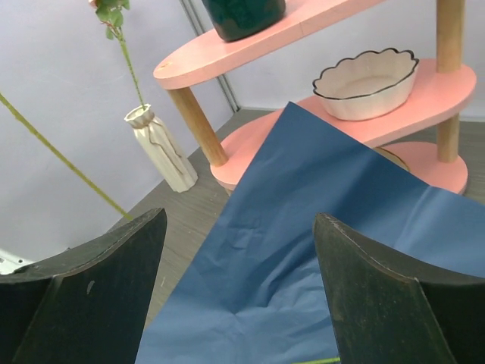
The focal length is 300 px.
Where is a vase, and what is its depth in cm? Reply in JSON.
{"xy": [154, 136], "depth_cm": 70.9}
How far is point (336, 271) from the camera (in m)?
0.115
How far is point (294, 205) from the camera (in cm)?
41.3
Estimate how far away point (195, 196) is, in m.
0.777
